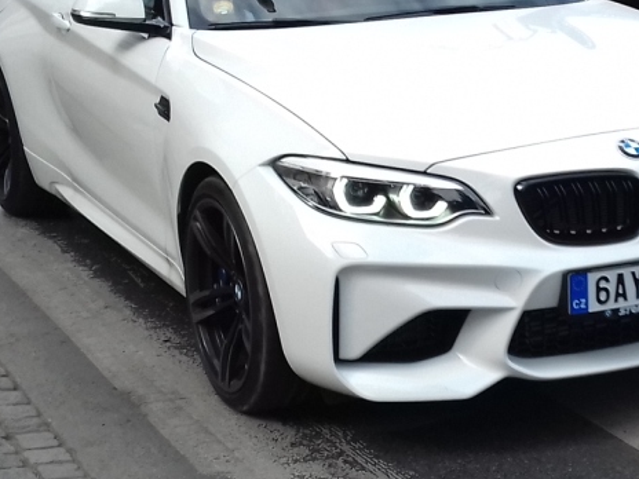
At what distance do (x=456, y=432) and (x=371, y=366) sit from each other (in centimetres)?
43

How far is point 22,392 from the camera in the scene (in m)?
5.47

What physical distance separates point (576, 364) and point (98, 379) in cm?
172

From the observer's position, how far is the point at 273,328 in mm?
4777

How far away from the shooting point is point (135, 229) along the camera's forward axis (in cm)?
601

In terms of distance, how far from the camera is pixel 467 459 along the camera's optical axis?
4.71m

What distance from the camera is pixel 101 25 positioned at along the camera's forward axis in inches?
229

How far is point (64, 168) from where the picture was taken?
6855mm

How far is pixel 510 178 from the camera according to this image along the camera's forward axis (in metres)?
4.45

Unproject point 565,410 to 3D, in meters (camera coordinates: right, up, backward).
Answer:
(0.73, -0.51, -4.99)

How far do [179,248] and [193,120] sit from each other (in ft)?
1.50

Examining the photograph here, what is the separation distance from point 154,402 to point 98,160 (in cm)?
134

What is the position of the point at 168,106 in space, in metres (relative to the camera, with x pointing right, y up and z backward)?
(-0.48, 0.42, -5.43)

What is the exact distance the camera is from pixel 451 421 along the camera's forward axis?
499 centimetres

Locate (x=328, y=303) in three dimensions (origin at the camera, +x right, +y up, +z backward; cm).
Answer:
(3, -17, -453)

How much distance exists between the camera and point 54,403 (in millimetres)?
5374

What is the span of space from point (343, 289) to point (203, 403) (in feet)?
3.10

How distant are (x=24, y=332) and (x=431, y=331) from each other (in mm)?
2033
